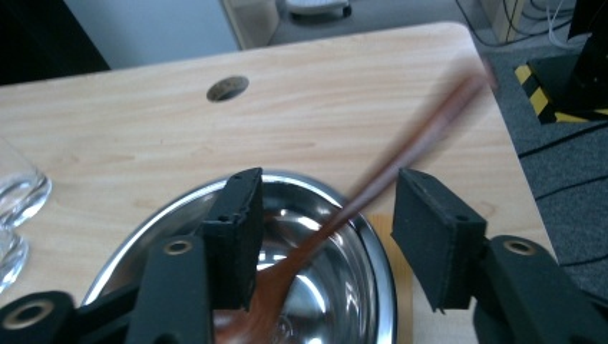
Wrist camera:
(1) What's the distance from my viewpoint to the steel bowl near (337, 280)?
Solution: Around 0.148 metres.
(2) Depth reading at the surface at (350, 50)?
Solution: Roughly 0.336 metres from the viewpoint.
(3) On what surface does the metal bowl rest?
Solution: A light wood-grain tabletop.
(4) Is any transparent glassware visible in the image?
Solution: Yes, transparent glassware is visible.
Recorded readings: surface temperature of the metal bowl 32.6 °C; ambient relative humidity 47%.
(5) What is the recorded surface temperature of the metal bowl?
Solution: The recorded surface temperature of the metal bowl is 32.6 °C.
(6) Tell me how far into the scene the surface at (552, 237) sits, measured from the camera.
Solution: Close to 0.745 metres.
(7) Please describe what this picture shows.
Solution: A black two-fingered gripper is positioned over a shiny metal bowl containing a brown wooden spoon, on a light wooden table with clear glassware at the left edge.
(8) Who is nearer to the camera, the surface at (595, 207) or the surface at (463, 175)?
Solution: I'd say the surface at (463, 175).
